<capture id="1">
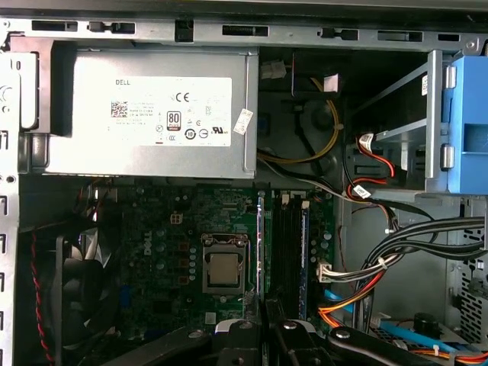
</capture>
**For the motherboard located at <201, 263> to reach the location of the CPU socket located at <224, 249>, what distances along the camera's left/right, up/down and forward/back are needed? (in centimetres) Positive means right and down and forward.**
2.6, -1.5, -0.2

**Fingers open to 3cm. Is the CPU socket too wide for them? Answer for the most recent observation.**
yes

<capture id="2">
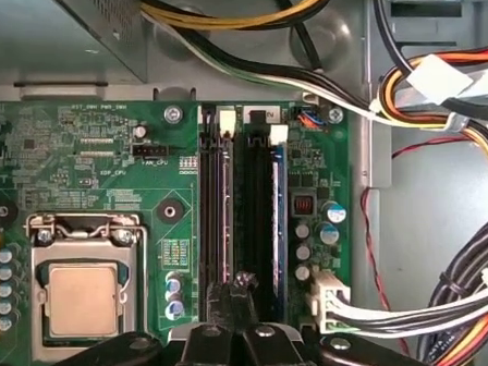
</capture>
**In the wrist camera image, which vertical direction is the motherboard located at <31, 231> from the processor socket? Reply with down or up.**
up

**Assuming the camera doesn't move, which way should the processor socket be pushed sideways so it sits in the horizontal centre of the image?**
right

